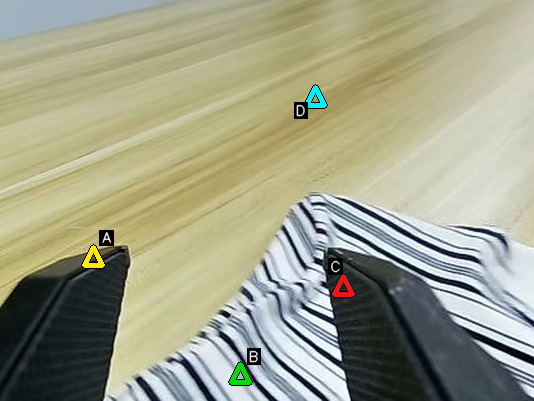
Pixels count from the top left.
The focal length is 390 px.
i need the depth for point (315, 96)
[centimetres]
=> approx. 43.4 cm
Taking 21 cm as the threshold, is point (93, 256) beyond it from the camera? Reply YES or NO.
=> NO
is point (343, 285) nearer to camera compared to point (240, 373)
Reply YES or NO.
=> YES
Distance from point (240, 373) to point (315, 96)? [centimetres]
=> approx. 33.1 cm
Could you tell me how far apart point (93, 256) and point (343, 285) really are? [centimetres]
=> approx. 5.6 cm
